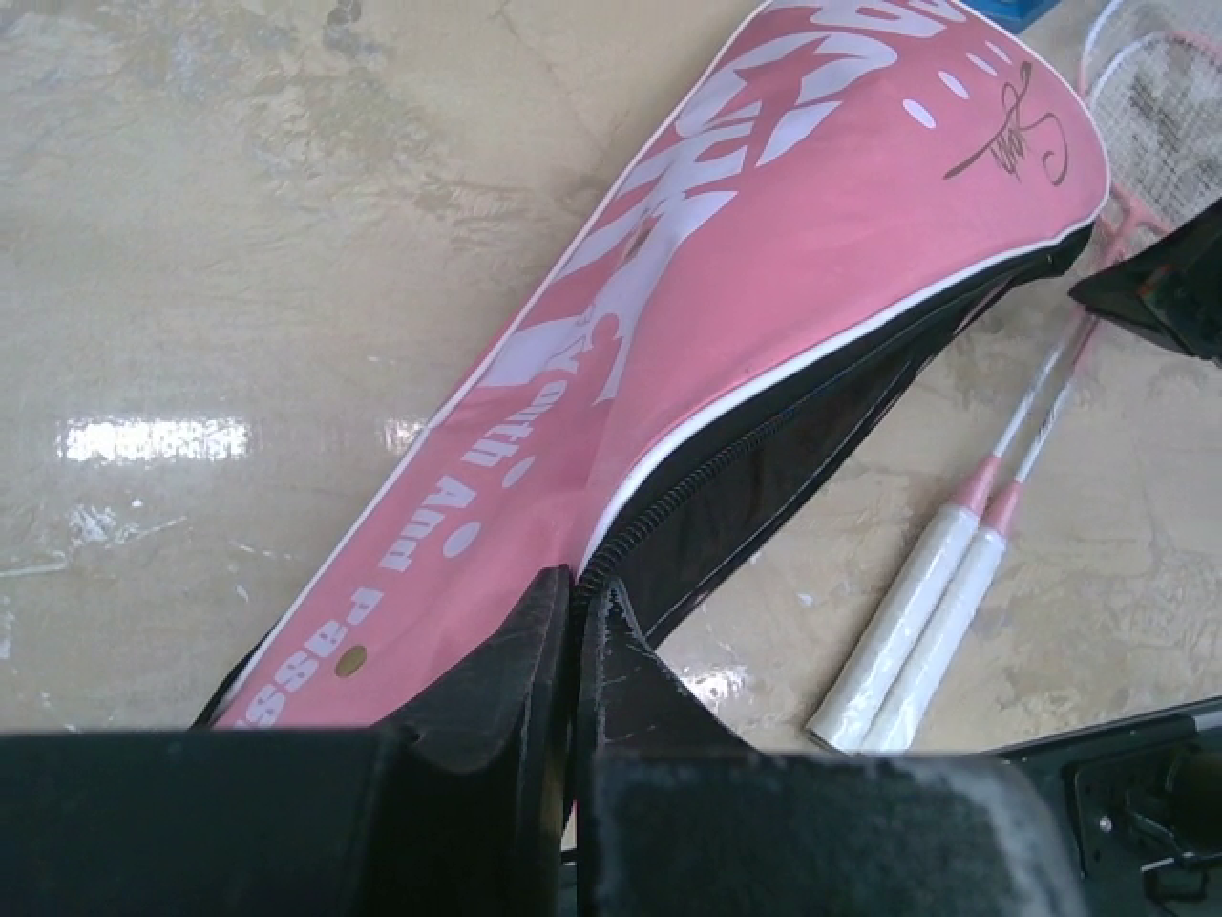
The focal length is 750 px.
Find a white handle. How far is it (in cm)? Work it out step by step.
Pixel: (842, 721)
Edge pixels: (875, 615), (917, 638)
Apparent size = sqrt((917 - 875)^2 + (638 - 615)^2) = 48 px
True size: about 2.6 cm
Distance = focal length * true size / apparent size = 750 * 2.6 / 48 = 40.6 cm
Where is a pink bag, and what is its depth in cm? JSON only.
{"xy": [871, 167], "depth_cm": 24.0}
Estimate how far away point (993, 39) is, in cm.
37.8
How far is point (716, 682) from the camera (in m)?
0.407
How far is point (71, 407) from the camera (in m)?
0.320
